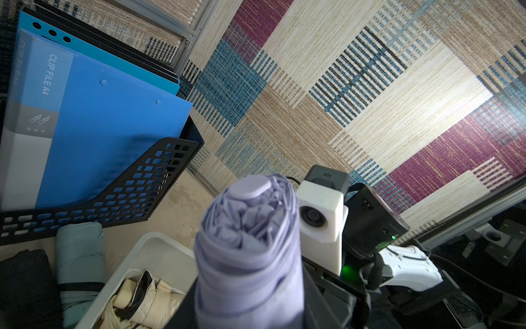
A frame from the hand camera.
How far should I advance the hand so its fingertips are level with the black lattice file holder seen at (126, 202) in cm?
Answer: 25.0 cm.
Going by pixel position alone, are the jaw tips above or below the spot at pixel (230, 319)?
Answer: Above.
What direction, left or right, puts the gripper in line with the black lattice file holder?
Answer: Left.
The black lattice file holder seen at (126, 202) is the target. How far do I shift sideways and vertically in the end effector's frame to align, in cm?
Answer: Left 27.2 cm; down 16.6 cm.
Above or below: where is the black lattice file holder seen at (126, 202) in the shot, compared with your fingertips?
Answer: Above.
